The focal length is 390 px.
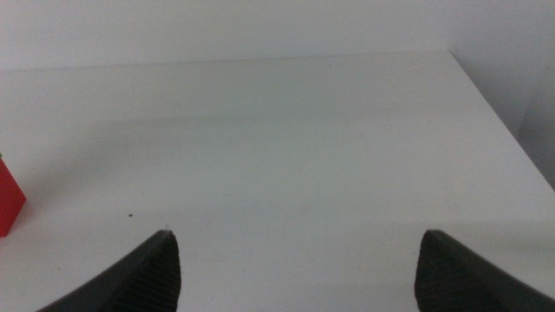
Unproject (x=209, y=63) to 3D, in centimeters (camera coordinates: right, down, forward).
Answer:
(-9.9, -15.0, 62.2)

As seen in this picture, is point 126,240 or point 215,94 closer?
point 126,240

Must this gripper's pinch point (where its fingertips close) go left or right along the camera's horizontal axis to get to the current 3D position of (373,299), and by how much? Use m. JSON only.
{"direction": "right", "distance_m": 0.060}

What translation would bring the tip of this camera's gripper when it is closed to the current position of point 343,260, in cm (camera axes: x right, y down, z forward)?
(4.6, 4.3, 17.0)

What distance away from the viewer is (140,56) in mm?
618

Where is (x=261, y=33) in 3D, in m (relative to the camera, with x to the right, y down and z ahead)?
(-0.015, -0.188, 0.592)

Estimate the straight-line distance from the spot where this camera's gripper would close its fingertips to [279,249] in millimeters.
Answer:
187

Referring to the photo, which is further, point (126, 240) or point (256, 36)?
point (256, 36)

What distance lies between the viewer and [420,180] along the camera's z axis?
1.165ft

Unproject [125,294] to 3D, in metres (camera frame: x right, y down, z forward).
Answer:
(-0.031, 0.029, 0.084)

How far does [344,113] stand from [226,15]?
24.8 cm

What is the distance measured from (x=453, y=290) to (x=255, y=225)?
236mm

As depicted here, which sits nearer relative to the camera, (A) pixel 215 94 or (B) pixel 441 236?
(B) pixel 441 236

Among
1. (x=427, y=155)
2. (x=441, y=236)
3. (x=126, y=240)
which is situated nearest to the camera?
(x=441, y=236)

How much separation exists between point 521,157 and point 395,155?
0.380ft

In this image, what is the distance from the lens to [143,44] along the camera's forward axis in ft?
1.99

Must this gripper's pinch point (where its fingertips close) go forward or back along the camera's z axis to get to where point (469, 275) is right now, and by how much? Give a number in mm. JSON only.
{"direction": "back", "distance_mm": 30}

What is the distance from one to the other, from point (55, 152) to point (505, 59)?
2.080 ft

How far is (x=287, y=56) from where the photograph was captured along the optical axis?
61.1 centimetres

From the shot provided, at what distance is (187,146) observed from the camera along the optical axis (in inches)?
16.98

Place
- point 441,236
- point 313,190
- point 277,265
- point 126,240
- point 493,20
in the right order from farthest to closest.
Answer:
1. point 493,20
2. point 313,190
3. point 126,240
4. point 277,265
5. point 441,236

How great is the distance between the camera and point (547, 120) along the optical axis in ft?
1.97

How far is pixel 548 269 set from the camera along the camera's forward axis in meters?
0.27

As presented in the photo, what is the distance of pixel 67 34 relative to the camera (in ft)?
1.97

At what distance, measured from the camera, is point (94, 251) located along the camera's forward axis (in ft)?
1.03

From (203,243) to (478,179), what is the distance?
24.6 cm

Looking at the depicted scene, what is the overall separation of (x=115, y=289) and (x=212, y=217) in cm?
25.4
